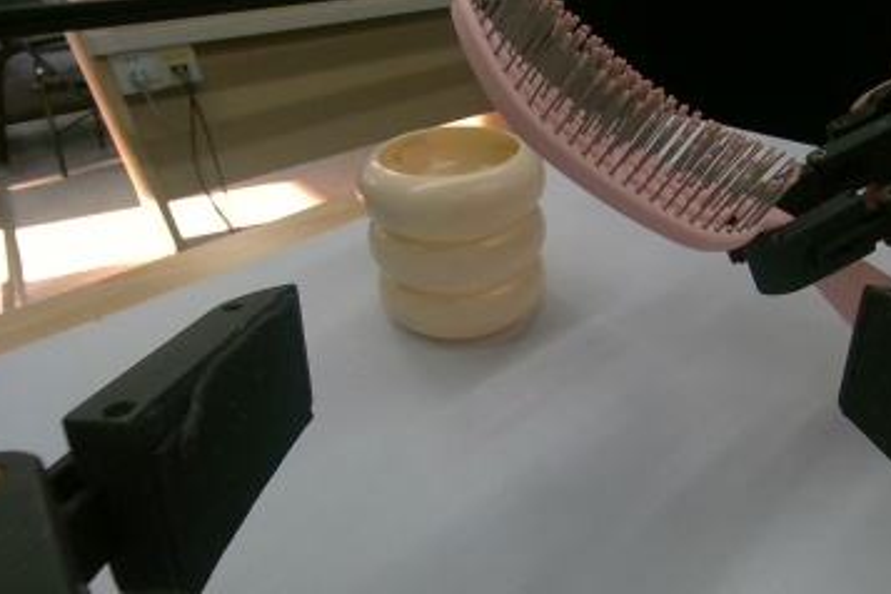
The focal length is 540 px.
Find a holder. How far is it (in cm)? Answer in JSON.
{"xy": [452, 233], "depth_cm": 27.2}
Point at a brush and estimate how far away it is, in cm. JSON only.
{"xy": [612, 133], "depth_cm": 15.7}
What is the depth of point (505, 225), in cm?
28.4
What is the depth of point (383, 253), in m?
0.296
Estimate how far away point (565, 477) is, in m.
0.240
